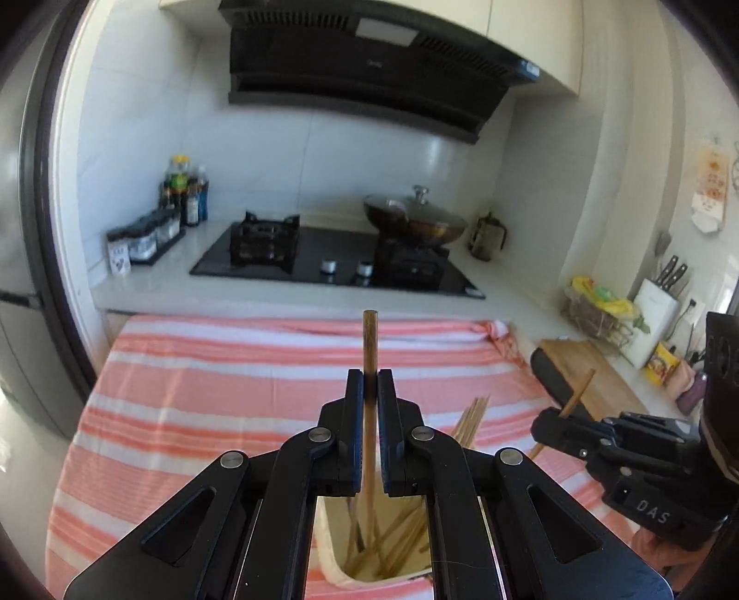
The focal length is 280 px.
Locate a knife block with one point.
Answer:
(655, 309)

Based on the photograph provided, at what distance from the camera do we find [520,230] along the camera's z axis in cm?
92.0

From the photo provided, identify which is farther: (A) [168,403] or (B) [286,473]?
(A) [168,403]

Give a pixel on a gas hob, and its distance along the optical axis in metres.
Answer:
(332, 263), 0.662 metres

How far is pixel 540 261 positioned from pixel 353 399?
94.8 cm

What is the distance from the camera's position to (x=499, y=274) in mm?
958

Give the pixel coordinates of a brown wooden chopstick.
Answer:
[370,342]

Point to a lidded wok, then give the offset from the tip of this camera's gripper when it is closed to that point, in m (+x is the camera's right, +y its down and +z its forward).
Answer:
[412, 219], offset (0.112, -0.244, 0.541)

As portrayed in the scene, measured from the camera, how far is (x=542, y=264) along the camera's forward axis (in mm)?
818

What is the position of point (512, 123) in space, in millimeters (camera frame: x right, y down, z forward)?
(607, -756, 897)

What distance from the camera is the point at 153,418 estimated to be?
0.31 m

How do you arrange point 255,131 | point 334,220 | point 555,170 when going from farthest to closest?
point 334,220 > point 255,131 > point 555,170

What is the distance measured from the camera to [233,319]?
1.664ft

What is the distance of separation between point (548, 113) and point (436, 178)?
53.5 cm

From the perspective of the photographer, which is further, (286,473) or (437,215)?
(437,215)

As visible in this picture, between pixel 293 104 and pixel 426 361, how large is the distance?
0.85 metres

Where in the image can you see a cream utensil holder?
(330,558)

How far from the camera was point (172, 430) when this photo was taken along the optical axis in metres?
0.30

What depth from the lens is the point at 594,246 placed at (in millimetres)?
708

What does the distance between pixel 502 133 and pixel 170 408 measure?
1373mm

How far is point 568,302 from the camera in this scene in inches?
29.63

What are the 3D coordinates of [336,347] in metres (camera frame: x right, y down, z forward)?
(-0.057, 0.078, 0.527)
